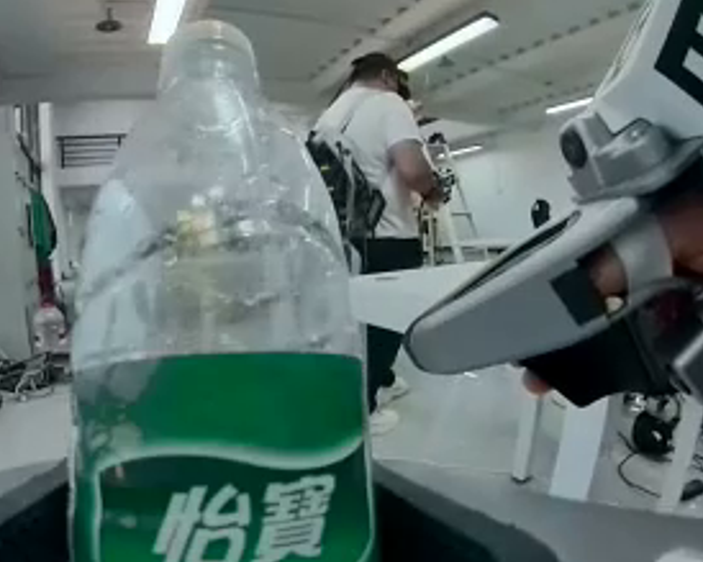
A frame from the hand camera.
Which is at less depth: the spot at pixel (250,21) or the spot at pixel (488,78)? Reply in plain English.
The spot at pixel (250,21) is closer to the camera.

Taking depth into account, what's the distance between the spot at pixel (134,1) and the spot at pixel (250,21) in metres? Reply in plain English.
My estimate is 1.12 m.

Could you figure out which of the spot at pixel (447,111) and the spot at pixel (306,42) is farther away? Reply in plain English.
That's the spot at pixel (447,111).

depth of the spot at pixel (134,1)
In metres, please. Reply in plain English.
About 2.36 m.

